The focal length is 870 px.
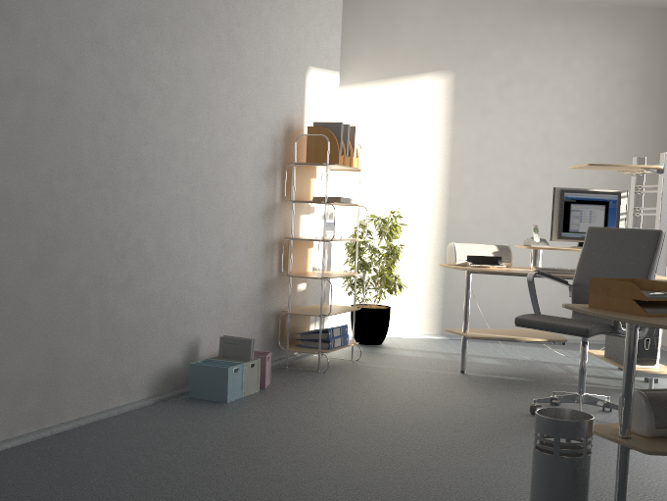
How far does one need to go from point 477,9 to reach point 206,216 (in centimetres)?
370

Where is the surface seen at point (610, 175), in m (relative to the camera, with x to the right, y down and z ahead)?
(2.46, -0.67, 7.70)

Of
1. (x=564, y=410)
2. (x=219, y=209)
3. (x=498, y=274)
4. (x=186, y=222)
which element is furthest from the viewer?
(x=498, y=274)

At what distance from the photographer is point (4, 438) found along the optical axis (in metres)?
3.69

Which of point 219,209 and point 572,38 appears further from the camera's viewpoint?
point 572,38

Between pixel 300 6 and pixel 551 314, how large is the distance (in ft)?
11.6

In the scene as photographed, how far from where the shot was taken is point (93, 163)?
13.6ft

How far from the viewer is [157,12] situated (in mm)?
4537

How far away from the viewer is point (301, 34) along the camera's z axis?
6078 mm

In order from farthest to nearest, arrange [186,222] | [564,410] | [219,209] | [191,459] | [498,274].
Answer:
1. [498,274]
2. [219,209]
3. [186,222]
4. [191,459]
5. [564,410]

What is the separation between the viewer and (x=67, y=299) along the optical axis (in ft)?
13.2

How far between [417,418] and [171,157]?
6.29 ft

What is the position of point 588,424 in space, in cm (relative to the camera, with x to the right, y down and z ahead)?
(90, 61, 302)

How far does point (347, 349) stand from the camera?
678 centimetres

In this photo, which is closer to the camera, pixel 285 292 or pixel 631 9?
pixel 285 292

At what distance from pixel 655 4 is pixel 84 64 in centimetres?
543

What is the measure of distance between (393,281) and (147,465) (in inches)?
156

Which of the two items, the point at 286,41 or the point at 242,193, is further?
the point at 286,41

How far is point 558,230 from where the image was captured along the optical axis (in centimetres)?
605

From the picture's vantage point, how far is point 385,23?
296 inches

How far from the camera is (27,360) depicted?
12.5 ft

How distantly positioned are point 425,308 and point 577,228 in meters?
1.94

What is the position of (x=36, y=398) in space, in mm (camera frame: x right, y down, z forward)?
(-1316, 657, 3862)
